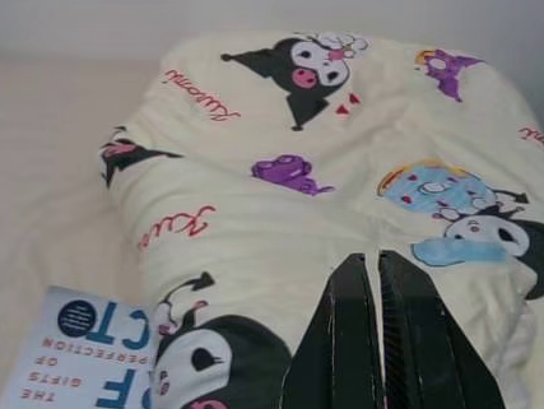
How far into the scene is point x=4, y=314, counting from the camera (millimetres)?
595 mm
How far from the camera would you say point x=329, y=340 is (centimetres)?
8.1 cm
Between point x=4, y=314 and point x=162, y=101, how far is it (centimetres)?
39.1 cm
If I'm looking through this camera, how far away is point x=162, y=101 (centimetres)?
83.9 cm
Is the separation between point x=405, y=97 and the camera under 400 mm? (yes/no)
no
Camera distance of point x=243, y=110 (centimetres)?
84.1 cm
